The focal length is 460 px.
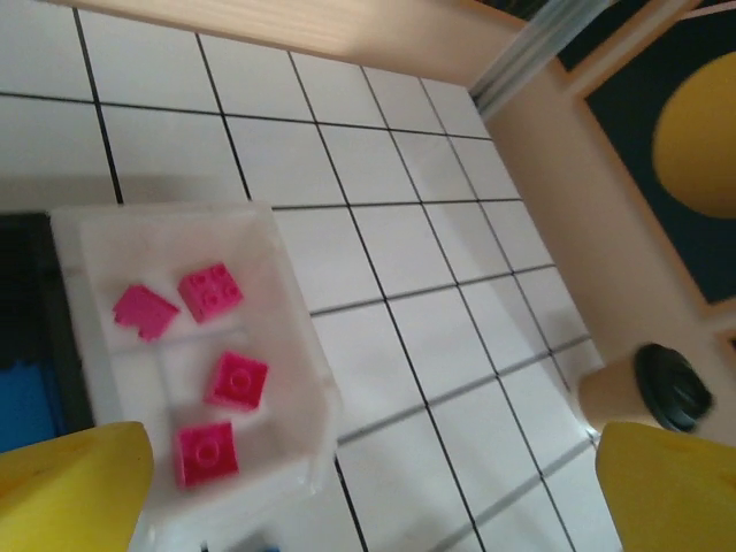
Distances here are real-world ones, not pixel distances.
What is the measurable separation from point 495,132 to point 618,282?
0.970ft

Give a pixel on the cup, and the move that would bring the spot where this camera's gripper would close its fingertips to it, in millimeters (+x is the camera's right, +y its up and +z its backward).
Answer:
[656, 391], offset (268, -71, -324)

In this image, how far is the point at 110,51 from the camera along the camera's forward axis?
37.5 cm

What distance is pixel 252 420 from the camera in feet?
1.01

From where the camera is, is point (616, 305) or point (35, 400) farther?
point (616, 305)

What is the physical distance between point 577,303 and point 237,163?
19.73 inches

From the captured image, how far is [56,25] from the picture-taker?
359mm

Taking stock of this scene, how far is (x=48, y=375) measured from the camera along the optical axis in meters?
0.23

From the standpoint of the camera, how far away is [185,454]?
25.9cm

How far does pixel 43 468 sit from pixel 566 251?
676 mm

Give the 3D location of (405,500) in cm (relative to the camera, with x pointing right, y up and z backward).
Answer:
(3.0, -16.9, -34.4)

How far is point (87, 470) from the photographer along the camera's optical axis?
0.245 ft

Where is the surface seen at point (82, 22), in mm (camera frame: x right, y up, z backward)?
(-235, 212, -373)

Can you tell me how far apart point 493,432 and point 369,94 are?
39.8 cm

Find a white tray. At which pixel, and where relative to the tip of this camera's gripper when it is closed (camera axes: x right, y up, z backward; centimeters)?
(288, 334), offset (-5.0, 0.0, -18.9)

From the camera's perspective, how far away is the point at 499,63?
0.66 meters

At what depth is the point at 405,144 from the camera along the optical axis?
1.759 feet

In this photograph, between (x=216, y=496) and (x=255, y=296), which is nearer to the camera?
(x=216, y=496)

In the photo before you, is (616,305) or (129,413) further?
(616,305)
